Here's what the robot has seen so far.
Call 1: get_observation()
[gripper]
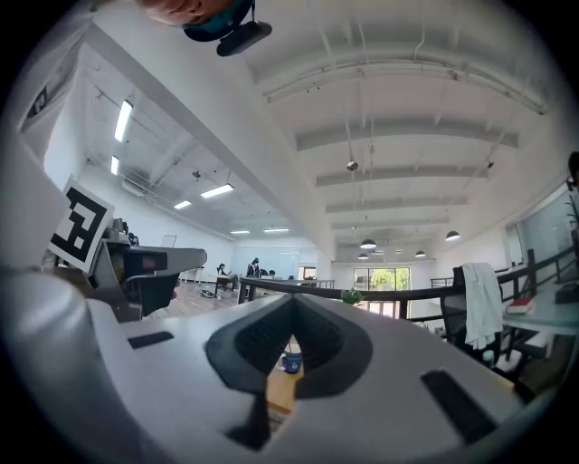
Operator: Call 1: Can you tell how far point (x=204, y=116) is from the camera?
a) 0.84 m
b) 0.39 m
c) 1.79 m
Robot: a
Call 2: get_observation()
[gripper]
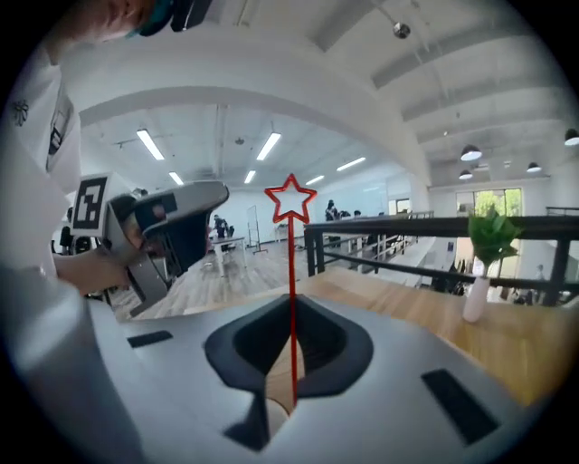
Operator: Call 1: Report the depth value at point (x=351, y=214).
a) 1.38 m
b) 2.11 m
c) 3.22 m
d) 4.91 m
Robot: d
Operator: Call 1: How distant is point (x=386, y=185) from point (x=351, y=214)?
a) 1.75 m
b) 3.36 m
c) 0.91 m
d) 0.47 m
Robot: a
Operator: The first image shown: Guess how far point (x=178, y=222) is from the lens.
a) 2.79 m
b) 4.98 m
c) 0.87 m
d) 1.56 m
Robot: b
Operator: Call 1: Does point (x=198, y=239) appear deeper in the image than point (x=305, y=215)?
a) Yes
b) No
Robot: a
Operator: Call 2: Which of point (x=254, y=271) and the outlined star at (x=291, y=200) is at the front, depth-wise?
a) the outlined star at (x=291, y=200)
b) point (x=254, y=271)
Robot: b
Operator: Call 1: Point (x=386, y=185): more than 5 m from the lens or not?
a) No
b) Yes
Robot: a
